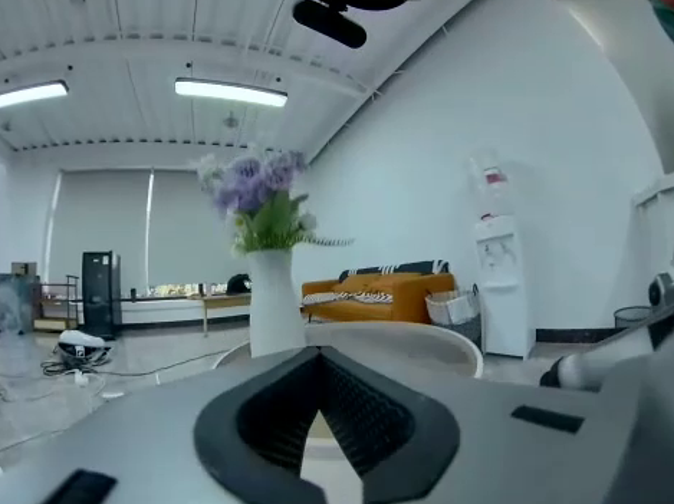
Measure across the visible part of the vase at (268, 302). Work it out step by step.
True span: about 7.1 cm
Edge pixels: (251, 304), (298, 300)
Apparent span = sqrt((298 - 251)^2 + (304 - 300)^2) = 47 px
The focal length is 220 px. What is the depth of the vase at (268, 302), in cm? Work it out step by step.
Distance = focal length * true span / apparent span = 220 * 7.1 / 47 = 33.2 cm
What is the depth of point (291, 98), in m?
2.469
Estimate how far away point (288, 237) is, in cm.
30.8
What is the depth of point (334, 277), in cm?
315.2
